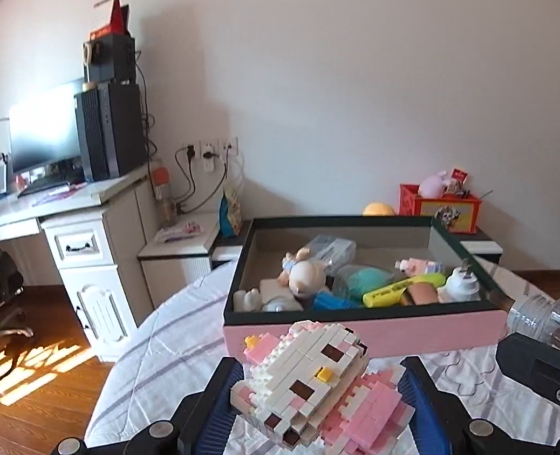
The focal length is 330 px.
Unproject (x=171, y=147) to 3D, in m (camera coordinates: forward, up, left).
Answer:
(1.438, 0.373, 0.498)

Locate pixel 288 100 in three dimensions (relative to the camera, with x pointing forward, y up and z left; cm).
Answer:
(135.6, 54.9, -2.7)

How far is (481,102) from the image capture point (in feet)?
4.233

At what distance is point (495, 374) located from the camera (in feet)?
0.790

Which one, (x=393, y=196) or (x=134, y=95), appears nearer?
(x=134, y=95)

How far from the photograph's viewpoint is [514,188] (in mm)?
1414

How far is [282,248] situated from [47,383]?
1.368m

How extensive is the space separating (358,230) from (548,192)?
64.90 inches

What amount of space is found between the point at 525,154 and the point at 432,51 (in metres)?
0.716

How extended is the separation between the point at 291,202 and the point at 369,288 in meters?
1.175

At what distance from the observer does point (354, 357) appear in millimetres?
94

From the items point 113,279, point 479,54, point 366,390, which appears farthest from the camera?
point 479,54

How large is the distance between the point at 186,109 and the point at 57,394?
4.402 ft

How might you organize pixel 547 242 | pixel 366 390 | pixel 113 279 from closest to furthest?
pixel 366 390 < pixel 113 279 < pixel 547 242

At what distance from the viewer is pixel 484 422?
0.063 meters

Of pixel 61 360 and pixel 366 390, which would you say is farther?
pixel 61 360

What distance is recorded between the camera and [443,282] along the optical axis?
13.47 inches

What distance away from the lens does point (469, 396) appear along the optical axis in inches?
8.83

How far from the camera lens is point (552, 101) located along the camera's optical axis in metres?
1.227

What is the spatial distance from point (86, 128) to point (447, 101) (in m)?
1.501

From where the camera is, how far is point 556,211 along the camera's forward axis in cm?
142.9

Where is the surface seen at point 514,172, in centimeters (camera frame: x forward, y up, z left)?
(138.7, 33.3, -118.5)
